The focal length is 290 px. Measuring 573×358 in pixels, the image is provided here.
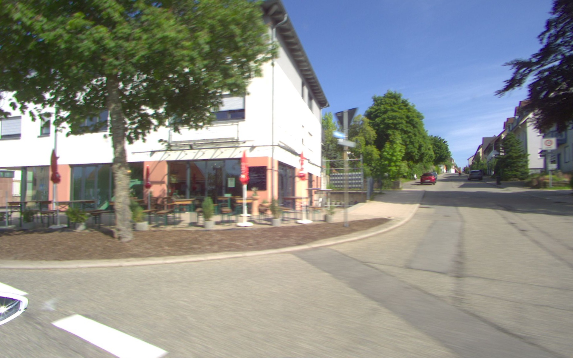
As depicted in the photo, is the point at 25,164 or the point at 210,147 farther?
the point at 25,164

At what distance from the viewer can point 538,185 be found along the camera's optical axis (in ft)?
78.2

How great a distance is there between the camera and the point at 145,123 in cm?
911

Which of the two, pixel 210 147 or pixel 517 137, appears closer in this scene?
pixel 210 147

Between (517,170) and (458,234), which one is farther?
(517,170)

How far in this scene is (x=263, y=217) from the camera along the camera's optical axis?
36.2 ft

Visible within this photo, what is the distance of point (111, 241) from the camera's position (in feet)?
22.0

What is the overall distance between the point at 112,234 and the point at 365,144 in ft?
109

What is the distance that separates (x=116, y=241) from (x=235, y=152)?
728 centimetres

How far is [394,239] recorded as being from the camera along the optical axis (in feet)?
24.9

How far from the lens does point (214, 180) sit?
19208mm

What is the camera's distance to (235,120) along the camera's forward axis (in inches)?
526

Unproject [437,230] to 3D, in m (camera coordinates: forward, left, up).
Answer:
(8.71, -4.47, -1.30)

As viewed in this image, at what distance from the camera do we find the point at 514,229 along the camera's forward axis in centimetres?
847

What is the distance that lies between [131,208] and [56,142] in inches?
482

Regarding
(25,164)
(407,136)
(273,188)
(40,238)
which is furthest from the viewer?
(407,136)

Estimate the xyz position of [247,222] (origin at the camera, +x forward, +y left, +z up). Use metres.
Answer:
(9.57, 1.29, -1.18)

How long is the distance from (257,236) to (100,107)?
546cm

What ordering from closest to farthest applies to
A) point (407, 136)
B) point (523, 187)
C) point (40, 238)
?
1. point (40, 238)
2. point (523, 187)
3. point (407, 136)

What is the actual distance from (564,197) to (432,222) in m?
12.7

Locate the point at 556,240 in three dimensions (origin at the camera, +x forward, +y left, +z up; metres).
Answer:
(7.07, -6.52, -1.31)

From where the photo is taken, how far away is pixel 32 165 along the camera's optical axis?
17.1 m

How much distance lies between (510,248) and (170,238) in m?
7.84
